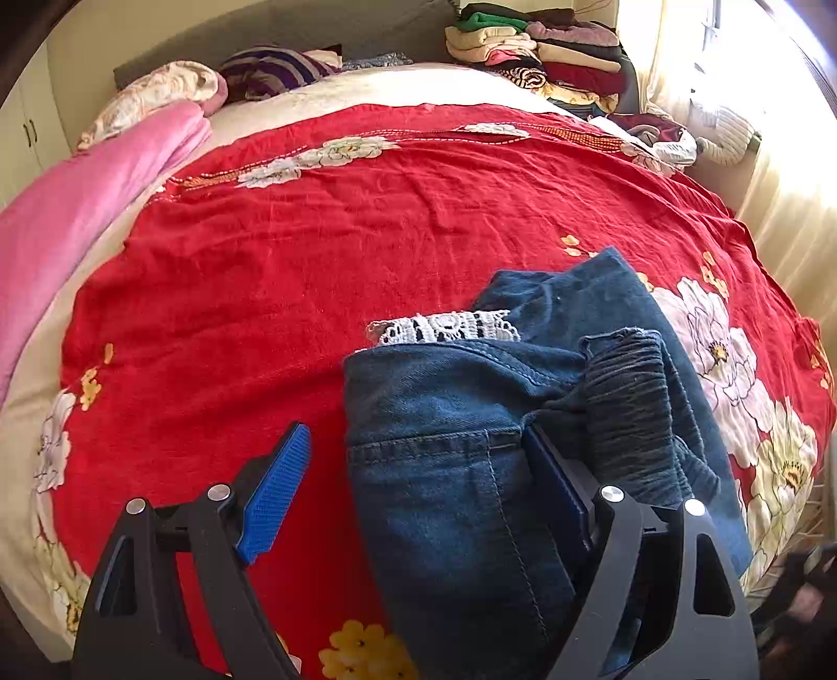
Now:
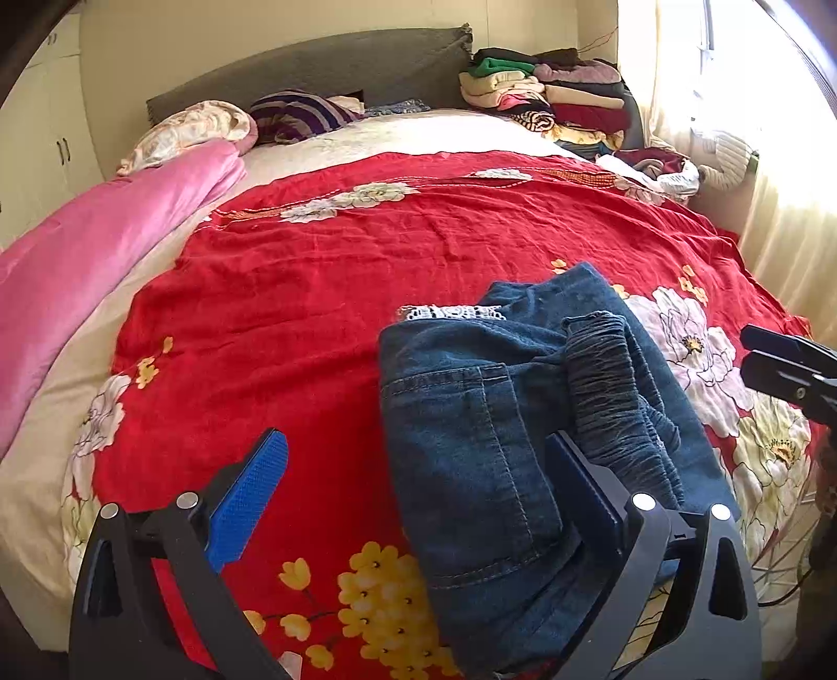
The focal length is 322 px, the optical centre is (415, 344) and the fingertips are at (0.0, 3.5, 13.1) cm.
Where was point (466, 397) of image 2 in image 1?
[470, 474]
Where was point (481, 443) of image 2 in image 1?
[488, 535]
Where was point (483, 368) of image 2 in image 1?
[492, 432]
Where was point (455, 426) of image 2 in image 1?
[454, 512]
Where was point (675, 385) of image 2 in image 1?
[708, 413]
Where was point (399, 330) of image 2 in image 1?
[373, 360]
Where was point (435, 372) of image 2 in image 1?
[426, 438]
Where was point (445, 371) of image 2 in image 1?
[441, 437]
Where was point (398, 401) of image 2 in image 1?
[374, 476]
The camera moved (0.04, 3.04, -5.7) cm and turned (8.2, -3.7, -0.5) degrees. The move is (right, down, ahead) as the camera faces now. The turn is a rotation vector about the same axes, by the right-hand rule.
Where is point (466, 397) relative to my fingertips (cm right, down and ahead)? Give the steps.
In image 1: (470, 474)
Lens distortion: small
Corrected for the turn = (470, 474) rotated by (-8.2, 3.7, 0.5) degrees = (495, 534)
Parallax in y = 534 − 397 = 137 px
Pixels from centre = 534 − 344 = 190 px
Depth = (focal length × move down − pixels from centre × move ahead) / parallax = (322 × 3.04 − 190 × (-5.7)) / 137 = (978.88 − (-1083)) / 137 = 2061.88 / 137 = 15.1 cm
Right of the camera = (x − centre x) × depth / focal length = (466 − 415) × 15.1 / 322 = 2.4 cm
Down from the camera = (y − centre y) × depth / focal length = (397 − 344) × 15.1 / 322 = 2.5 cm
From the fingertips = (right, down, depth) − fingertips = (2.4, 2.5, 15.1) − (0.0, 3.5, 13.1) = (2.4, -1.0, 2.0) cm
Is that point where the fingertips would close? no
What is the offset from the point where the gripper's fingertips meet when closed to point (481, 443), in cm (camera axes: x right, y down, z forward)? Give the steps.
In image 1: (488, 535)
Lens distortion: too large to triangulate
Depth by eye ≈ 12.9 cm
Right of the camera ≈ 2.8 cm
Down from the camera ≈ 4.2 cm
From the fingertips = (right, down, depth) − fingertips = (2.8, 4.2, 12.9) − (0.0, 3.5, 13.1) = (2.8, 0.7, -0.2) cm
Is that point where the fingertips would close? maybe
